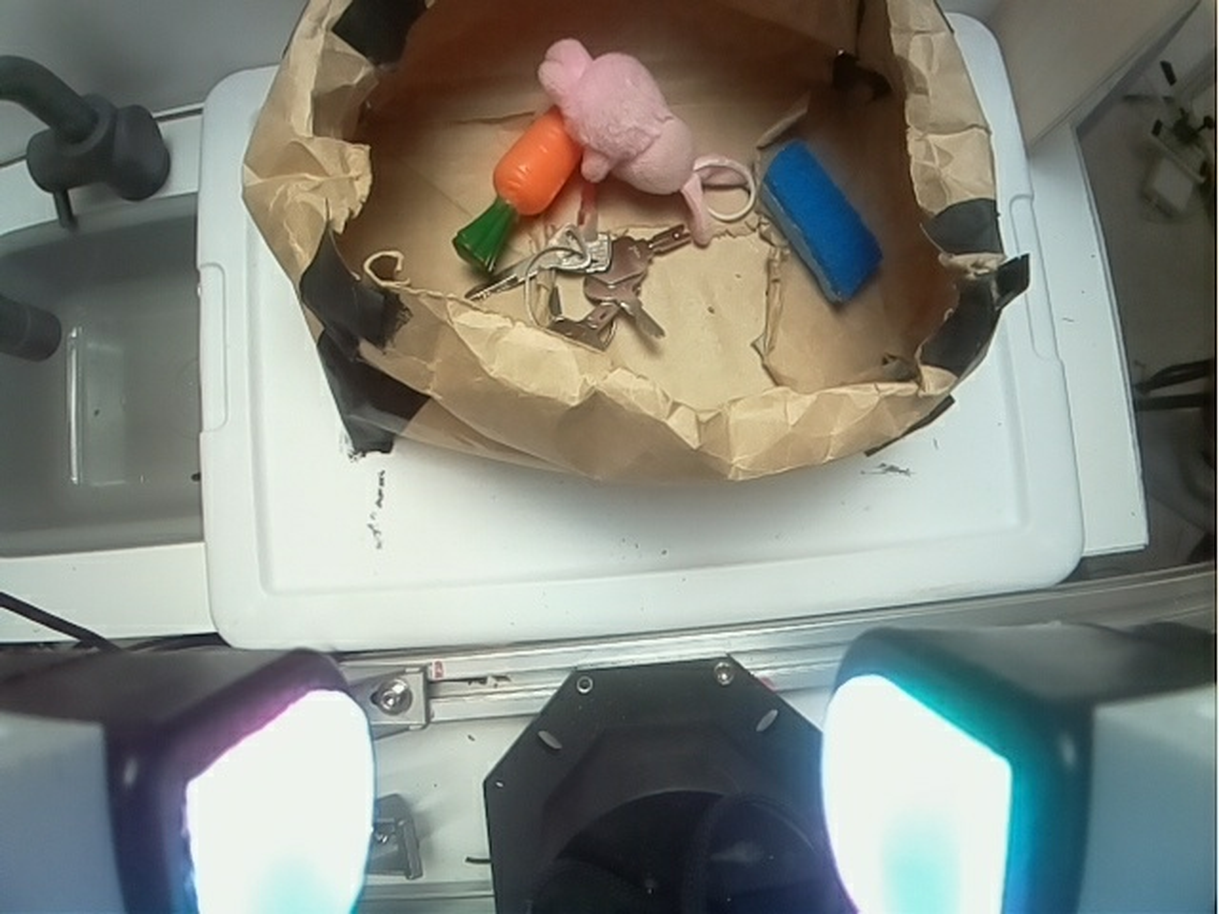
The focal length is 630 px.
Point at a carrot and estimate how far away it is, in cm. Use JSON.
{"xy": [524, 172], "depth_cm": 27.7}
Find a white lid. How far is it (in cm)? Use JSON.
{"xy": [629, 536], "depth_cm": 28.7}
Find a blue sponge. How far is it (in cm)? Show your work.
Pixel: (823, 218)
Edge pixels: (769, 153), (864, 286)
Size in pixels = √((864 - 769)² + (286 - 153)²) = 163 px
Real size ≈ 7.4 cm
Distance = focal length × real size / size in pixels = 630 × 7.4 / 163 = 28.6 cm
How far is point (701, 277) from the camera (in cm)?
29.9
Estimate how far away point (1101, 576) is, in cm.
29.1
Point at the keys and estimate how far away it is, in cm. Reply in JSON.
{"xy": [581, 277], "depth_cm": 29.8}
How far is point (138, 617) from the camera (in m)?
0.308
